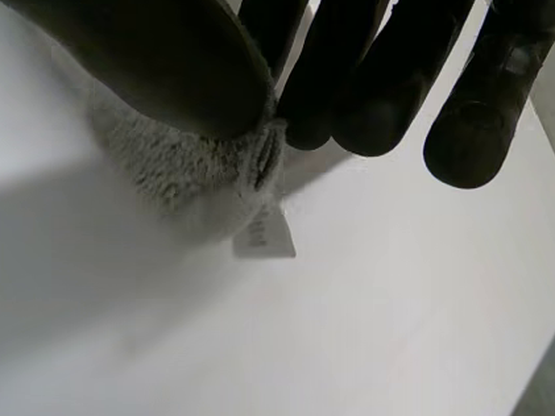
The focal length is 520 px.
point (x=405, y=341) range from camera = 407 millimetres
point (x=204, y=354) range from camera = 301 millimetres
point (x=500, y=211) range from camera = 557 millimetres
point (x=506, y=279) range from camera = 531 millimetres
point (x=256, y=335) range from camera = 323 millimetres
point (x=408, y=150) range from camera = 467 millimetres
